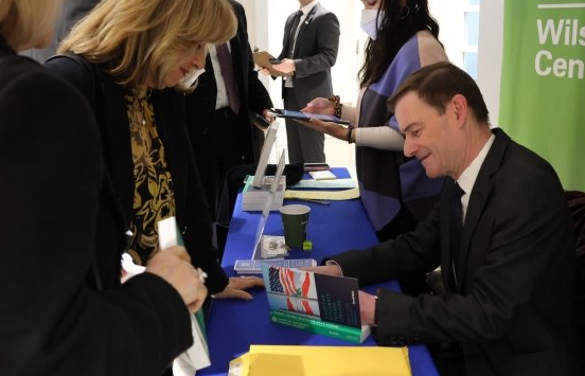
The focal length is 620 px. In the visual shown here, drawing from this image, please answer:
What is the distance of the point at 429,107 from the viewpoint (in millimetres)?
1534

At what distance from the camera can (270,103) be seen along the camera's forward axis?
11.5 ft

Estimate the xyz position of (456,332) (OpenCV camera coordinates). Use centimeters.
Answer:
(36, 31, 134)

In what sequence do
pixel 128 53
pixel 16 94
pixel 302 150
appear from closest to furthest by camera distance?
pixel 16 94
pixel 128 53
pixel 302 150

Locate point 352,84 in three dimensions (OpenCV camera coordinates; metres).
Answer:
(0.80, -1.39, 8.21)

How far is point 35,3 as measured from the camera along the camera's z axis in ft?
2.19

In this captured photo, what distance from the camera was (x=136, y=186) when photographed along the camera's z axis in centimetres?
145

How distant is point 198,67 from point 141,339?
0.94 m

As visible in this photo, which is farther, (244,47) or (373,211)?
(244,47)

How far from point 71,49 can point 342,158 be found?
5479 mm

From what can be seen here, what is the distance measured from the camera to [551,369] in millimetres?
1360

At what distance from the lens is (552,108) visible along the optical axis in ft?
7.92

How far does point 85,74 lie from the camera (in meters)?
1.29

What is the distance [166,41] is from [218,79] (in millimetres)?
1918

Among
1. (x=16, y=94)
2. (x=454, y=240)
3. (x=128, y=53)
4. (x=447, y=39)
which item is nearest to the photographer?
(x=16, y=94)

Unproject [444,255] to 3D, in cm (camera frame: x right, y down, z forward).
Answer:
(40, 18, 160)

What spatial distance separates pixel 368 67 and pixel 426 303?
1.44 metres

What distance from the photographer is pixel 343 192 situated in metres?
2.64

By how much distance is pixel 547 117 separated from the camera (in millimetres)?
2454

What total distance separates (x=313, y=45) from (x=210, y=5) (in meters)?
3.90

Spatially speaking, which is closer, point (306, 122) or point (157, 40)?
point (157, 40)

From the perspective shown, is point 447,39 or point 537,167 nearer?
point 537,167

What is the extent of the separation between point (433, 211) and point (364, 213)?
22.5 inches
